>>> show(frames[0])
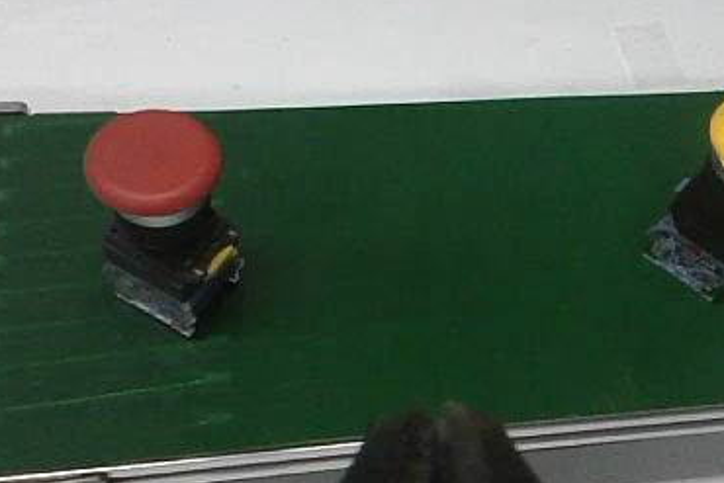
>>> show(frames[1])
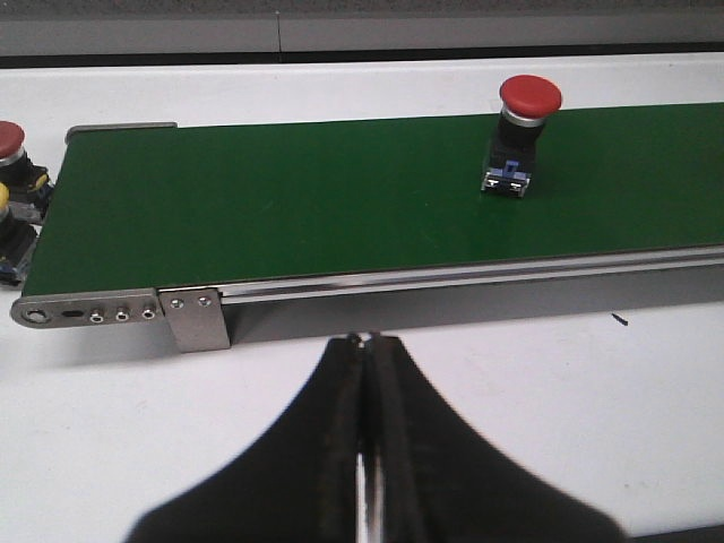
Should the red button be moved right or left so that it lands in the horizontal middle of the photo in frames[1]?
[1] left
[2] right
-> [1] left
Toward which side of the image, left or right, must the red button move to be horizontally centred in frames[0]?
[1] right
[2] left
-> [1] right
